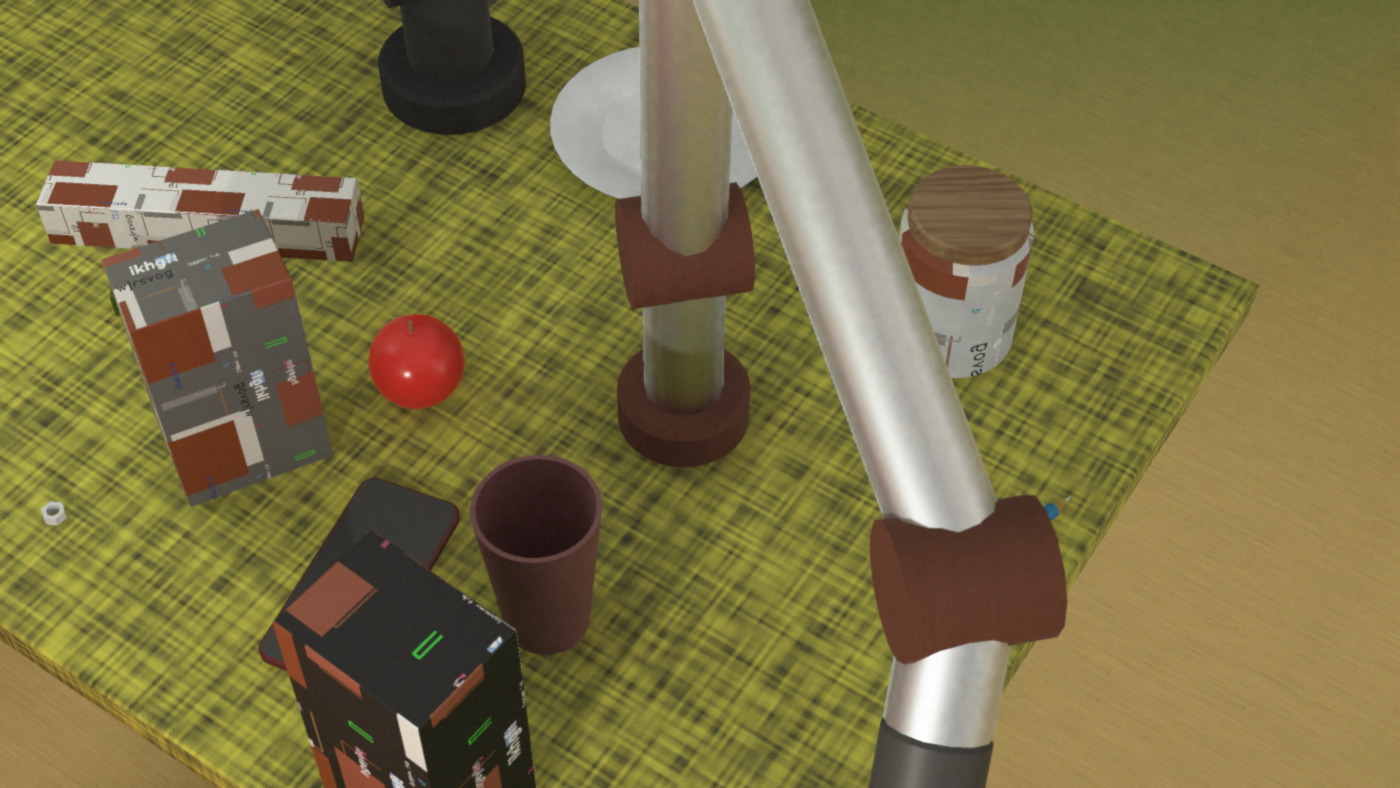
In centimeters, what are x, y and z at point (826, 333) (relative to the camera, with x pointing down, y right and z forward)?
(-2.7, 5.6, 84.8)

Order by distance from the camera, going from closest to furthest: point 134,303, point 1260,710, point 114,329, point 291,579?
1. point 134,303
2. point 291,579
3. point 114,329
4. point 1260,710

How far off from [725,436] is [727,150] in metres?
0.23

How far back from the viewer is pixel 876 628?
114.2cm

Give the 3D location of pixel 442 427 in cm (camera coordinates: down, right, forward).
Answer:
(2.2, -16.7, 123.5)

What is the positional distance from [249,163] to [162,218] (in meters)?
0.10

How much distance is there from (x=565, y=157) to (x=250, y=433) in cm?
33.3

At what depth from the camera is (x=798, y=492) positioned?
1205mm

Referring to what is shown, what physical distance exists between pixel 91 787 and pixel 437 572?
0.75 meters

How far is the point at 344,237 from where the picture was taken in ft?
4.28

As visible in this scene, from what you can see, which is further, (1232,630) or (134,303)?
(1232,630)

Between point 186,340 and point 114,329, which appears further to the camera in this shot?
point 114,329

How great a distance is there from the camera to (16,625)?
1.14 meters

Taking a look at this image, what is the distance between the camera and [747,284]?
1.10 m

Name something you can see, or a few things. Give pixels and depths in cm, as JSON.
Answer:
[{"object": "box", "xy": [222, 354], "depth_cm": 110.7}, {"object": "nut", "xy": [51, 509], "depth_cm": 118.8}]

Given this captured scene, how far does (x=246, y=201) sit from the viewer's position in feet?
4.28

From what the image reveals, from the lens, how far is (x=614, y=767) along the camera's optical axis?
108.2cm

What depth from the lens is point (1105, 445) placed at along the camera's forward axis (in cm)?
123.0
